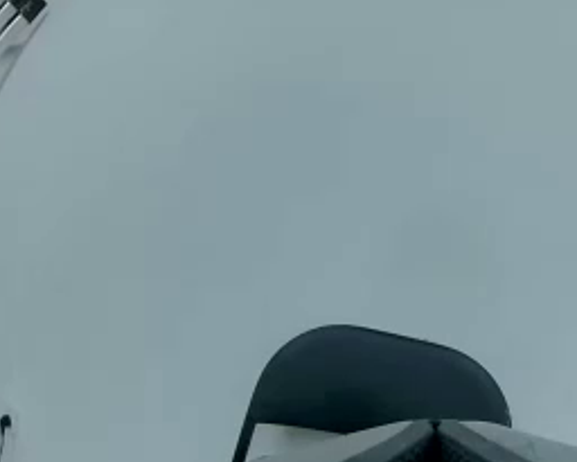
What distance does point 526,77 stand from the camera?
60.6 cm

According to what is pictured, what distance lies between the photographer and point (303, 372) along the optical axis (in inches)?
22.41

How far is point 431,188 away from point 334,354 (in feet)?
1.201

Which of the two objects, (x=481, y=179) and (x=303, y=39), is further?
(x=303, y=39)

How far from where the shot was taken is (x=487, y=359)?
0.505m

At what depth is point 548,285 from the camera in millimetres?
489

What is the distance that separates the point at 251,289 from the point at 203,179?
0.946ft

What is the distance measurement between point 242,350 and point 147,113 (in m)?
0.688

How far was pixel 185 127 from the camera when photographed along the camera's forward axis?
2.972 ft

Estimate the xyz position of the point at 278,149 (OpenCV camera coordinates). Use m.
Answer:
(-0.026, -0.178, 0.780)

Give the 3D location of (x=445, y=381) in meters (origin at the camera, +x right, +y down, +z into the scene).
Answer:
(0.242, 0.254, 0.487)

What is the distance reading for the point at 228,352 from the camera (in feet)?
2.310

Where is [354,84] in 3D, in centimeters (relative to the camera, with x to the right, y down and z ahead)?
(13.4, -33.8, 75.7)

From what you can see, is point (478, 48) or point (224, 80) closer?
point (478, 48)

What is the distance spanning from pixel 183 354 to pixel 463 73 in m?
0.869

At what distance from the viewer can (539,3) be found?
645 mm

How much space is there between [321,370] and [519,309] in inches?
14.78

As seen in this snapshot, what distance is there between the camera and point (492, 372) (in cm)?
49.6

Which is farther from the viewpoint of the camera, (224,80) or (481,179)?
(224,80)

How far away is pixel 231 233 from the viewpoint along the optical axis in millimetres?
769

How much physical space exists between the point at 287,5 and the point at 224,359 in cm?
91.4
